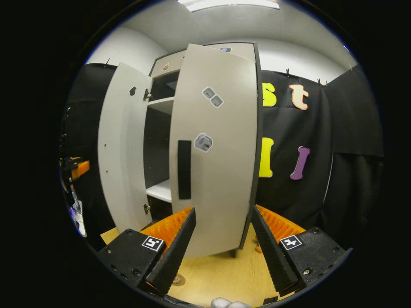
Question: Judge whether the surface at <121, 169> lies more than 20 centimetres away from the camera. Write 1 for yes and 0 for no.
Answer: 1

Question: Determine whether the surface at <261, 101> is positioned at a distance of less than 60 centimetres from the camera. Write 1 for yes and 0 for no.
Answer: 1

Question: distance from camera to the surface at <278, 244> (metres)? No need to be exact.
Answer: Roughly 0.06 metres

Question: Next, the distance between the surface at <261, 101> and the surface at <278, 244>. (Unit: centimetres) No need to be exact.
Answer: Roughly 42 centimetres

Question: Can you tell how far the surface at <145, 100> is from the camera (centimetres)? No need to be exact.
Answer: Roughly 52 centimetres

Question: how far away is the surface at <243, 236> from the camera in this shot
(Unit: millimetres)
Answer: Roughly 394 millimetres

